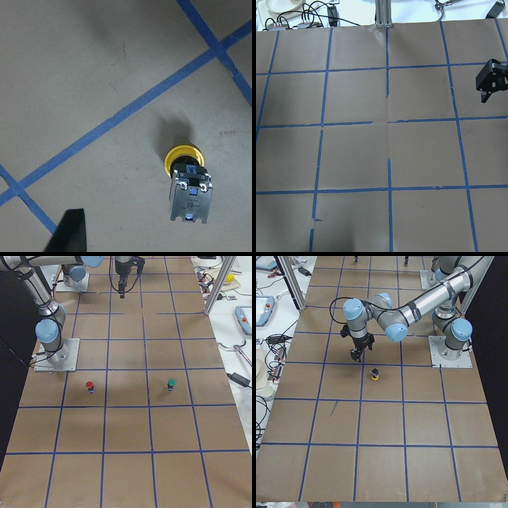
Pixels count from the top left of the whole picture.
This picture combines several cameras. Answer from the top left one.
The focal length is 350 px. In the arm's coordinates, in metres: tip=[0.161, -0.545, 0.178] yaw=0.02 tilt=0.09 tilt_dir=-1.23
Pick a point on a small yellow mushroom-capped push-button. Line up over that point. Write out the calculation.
Small yellow mushroom-capped push-button: at (187, 189)
Where the gripper would land: (172, 109)
Gap right in the picture ≈ 0.008 m
Gap up in the picture ≈ -0.046 m
Picture right, in the arm's axes = (cos(yaw), sin(yaw)) = (cos(0.02), sin(0.02)) = (1.000, 0.020)
Picture up, in the arm's axes = (-sin(yaw), cos(yaw)) = (-0.020, 1.000)
Move = gap right × picture right + gap up × picture up = 0.008 × (1.000, 0.020) + (-0.046) × (-0.020, 1.000) = (0.009, -0.046) m
New position = tip + move = (0.161, -0.545) + (0.009, -0.046) = (0.170, -0.591) m
Distance to move = √(0.009² + (-0.046)²) = 0.047 m
Lined up before the move (within 0.02 m)? 0.047 ≥ 0.02, so no
